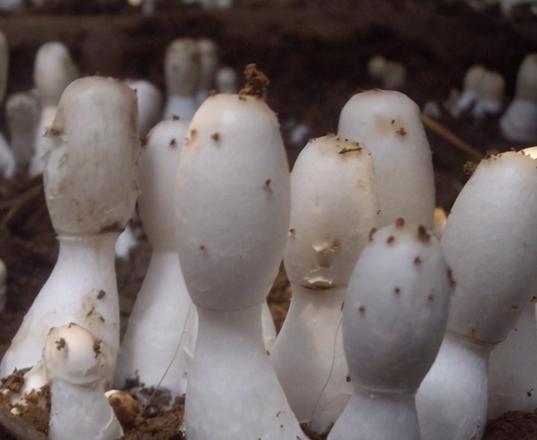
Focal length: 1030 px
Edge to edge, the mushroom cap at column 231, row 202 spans 3.4 centimeters.
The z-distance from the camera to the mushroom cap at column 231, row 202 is 30.6 centimeters.
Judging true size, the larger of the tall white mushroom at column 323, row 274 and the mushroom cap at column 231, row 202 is the tall white mushroom.
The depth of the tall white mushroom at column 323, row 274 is 34.9 centimeters.
